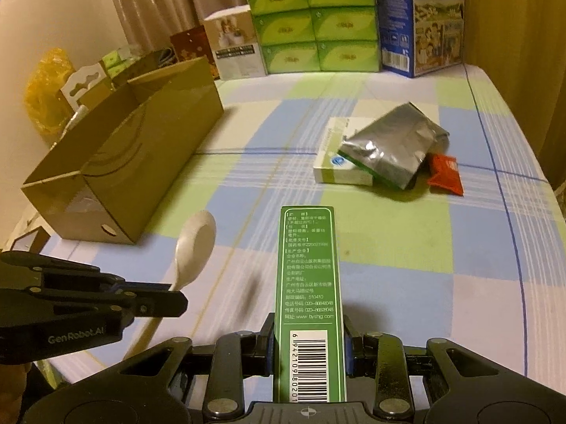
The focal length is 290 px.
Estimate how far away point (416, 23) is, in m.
0.411
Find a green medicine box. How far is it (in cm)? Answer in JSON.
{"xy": [308, 277], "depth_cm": 12.1}
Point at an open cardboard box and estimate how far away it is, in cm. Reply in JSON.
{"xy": [124, 163], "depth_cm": 30.1}
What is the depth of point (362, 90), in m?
0.492
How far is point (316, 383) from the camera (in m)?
0.097
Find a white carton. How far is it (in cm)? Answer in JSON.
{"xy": [340, 163], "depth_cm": 32.9}
